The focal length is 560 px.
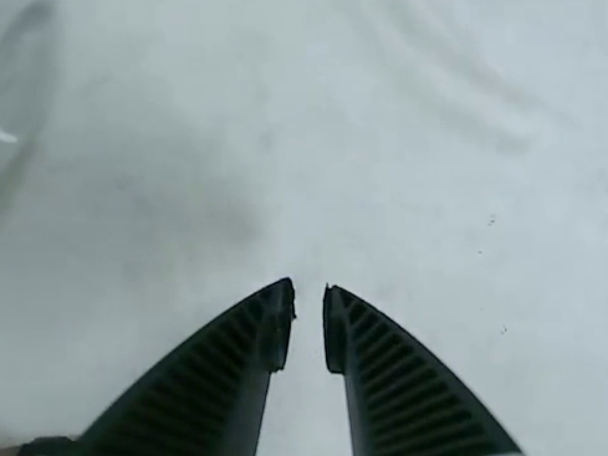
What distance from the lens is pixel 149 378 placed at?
0.100m

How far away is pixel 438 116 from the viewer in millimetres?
155

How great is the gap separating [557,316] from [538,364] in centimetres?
1.8

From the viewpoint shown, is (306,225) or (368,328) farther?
(306,225)

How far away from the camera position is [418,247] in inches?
6.46

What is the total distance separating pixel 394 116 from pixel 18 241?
0.106 metres

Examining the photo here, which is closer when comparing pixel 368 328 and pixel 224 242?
pixel 368 328

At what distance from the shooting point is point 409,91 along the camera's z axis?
0.153 m

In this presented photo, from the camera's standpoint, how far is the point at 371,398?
97 millimetres

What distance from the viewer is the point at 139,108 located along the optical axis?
0.149 metres

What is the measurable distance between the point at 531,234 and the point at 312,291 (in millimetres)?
69

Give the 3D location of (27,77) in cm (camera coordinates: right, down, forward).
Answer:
(-6.9, -3.8, 14.7)

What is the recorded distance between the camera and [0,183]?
151 millimetres

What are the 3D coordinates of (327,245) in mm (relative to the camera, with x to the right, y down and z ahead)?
(7, 5, 161)

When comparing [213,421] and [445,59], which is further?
[445,59]

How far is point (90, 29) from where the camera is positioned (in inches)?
5.65

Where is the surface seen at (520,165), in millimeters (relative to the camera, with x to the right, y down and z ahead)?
(63, -18, 160)

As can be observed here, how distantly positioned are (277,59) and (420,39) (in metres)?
0.039

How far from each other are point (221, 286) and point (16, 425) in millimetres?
73

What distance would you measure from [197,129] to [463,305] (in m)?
0.094

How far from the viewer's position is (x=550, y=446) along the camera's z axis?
188mm
